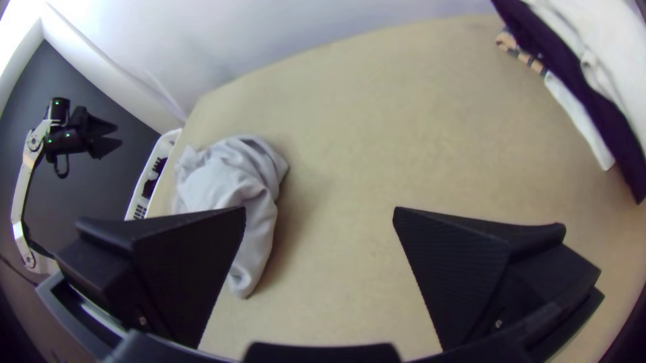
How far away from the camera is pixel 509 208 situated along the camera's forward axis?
15.6cm

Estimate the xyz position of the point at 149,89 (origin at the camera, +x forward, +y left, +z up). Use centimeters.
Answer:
(91.2, 90.0, 33.8)

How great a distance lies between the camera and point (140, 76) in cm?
82.1

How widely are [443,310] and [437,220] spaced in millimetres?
34

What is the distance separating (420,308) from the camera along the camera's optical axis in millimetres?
159

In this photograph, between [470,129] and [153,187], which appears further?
[153,187]

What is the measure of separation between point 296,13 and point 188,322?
58.5 centimetres

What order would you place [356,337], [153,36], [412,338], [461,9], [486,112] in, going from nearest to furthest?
[412,338], [356,337], [486,112], [461,9], [153,36]

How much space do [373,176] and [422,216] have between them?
0.577 ft

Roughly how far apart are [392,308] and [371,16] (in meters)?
0.523

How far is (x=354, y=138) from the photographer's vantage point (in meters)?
0.294

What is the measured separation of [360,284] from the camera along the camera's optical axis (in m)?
0.201

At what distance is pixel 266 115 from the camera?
0.439 m

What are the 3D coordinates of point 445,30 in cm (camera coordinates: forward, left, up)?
(29.7, -19.6, 20.0)

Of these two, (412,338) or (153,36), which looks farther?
(153,36)

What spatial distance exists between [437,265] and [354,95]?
0.295 m

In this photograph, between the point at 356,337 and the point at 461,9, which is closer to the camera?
the point at 356,337

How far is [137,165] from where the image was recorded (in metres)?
1.253

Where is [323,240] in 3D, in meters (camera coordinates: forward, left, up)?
(0.247, 0.000, -0.097)

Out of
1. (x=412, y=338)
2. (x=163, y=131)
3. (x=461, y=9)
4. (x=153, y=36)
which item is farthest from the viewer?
(x=163, y=131)

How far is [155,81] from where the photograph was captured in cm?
84.2

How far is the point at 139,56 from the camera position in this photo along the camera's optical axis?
683mm

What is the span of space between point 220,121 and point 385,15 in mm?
476
